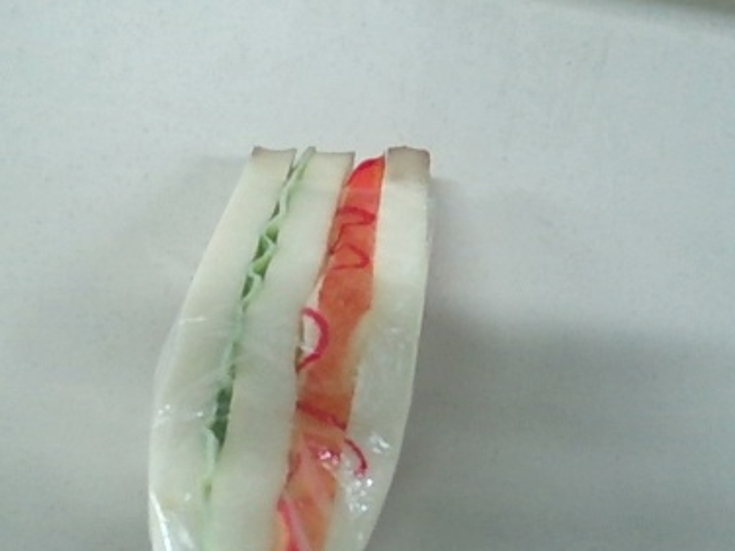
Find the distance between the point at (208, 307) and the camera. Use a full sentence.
In this image, the depth of the point at (208, 307) is roughly 141 mm.
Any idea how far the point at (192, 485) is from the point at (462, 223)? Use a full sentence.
The vector from the point at (192, 485) to the point at (462, 223) has a length of 121 mm.
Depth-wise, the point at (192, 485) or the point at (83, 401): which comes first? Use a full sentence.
In this photo, of the point at (192, 485) and the point at (83, 401), the one closer to the camera is the point at (192, 485).
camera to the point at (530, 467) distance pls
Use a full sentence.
The distance from the camera to the point at (530, 467) is 228 mm.
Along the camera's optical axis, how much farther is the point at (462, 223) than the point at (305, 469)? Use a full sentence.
Relative to the point at (305, 469), the point at (462, 223) is further back by 90 mm.
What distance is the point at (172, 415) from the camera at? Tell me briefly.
The point at (172, 415) sits 129 mm from the camera.
